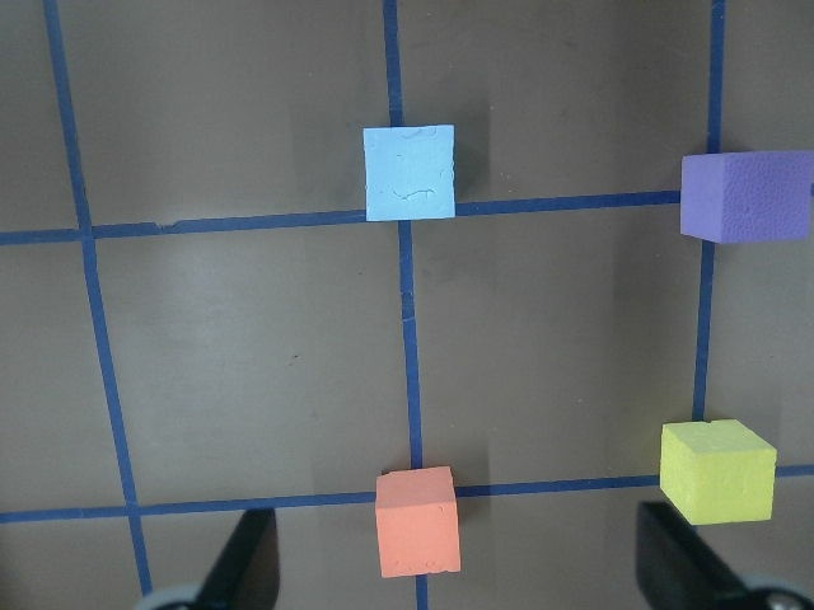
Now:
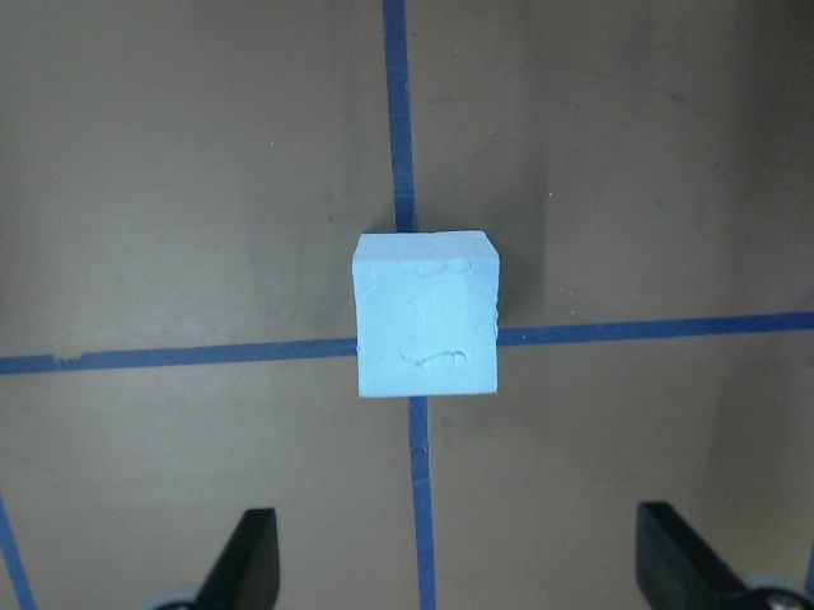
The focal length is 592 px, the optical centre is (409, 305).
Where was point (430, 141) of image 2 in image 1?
[410, 67]
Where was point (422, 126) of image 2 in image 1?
[406, 58]
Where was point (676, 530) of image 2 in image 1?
on the gripper
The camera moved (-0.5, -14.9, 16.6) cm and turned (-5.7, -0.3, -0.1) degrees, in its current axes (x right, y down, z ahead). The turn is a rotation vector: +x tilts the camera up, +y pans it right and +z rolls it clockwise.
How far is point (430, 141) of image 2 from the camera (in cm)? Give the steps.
Same point in image 1: (410, 67)
Lens distortion: small
Corrected for the turn = (410, 67) rotated by (5.7, 0.3, 0.1) degrees = (414, -5)
Parallax in y = -5 - 141 = -146 px
Pixels from centre = -5 - 305 = -310 px
Depth = (focal length * move down - pixels from centre * move ahead) / parallax = (592 * (-14.9) - (-310) * 16.6) / (-146) = (-8820.8 - (-5146)) / (-146) = -3674.8 / (-146) = 25.2 cm
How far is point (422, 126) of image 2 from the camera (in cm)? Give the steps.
Same point in image 1: (406, 58)
Lens distortion: small
Corrected for the turn = (406, 58) rotated by (5.7, 0.3, 0.1) degrees = (410, -14)
Parallax in y = -14 - 126 = -140 px
Pixels from centre = -14 - 305 = -319 px
Depth = (focal length * move down - pixels from centre * move ahead) / parallax = (592 * (-14.9) - (-319) * 16.6) / (-140) = (-8820.8 - (-5295.4)) / (-140) = -3525.4 / (-140) = 25.2 cm
